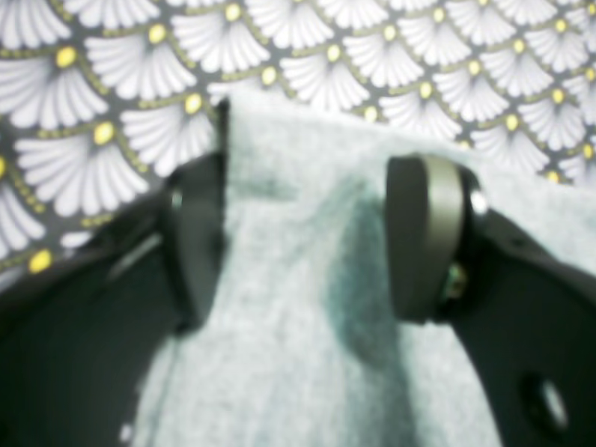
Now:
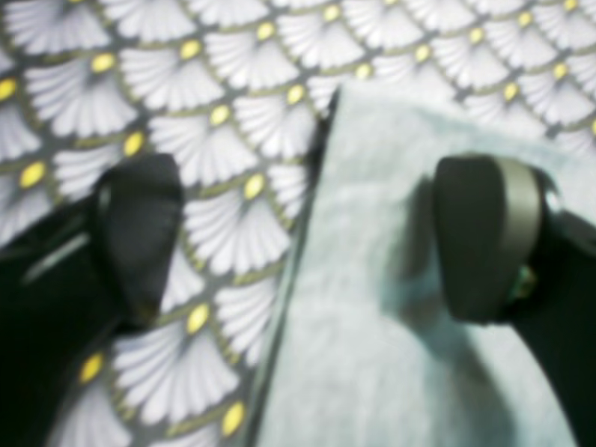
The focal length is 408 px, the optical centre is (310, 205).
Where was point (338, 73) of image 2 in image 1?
[242, 77]
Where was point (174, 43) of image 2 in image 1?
[46, 50]
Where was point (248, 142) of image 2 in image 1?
[139, 161]
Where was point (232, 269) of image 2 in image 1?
hidden
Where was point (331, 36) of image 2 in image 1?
[233, 37]
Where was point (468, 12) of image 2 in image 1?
[381, 8]
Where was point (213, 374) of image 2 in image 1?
hidden
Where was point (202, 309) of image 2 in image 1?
hidden
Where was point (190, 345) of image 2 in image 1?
hidden
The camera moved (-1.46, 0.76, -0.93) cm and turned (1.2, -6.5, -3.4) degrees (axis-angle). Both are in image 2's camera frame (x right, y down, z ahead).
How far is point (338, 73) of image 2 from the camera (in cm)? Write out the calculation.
Same point in image 1: (242, 77)
Lens distortion: small
With the camera's turn undone = (242, 77) rotated by (-1.2, 6.5, 3.4) degrees = (296, 85)
Disparity in x = 296 - 338 = -42 px
Pixels from centre = 296 - 310 = -14 px
Depth = (focal length * move right - pixels from centre * move ahead) / disparity = (408 * (-1.46) - (-14) * (-0.93)) / (-42) = (-595.68 - 13.02) / (-42) = -608.7 / (-42) = 14.5 cm
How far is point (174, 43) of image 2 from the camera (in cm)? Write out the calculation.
Same point in image 1: (46, 50)
Lens distortion: small
With the camera's turn undone = (46, 50) rotated by (-1.2, 6.5, 3.4) degrees = (118, 56)
Disparity in x = 118 - 174 = -56 px
Pixels from centre = 118 - 310 = -192 px
Depth = (focal length * move right - pixels from centre * move ahead) / disparity = (408 * (-1.46) - (-192) * (-0.93)) / (-56) = (-595.68 - 178.56) / (-56) = -774.24 / (-56) = 13.8 cm
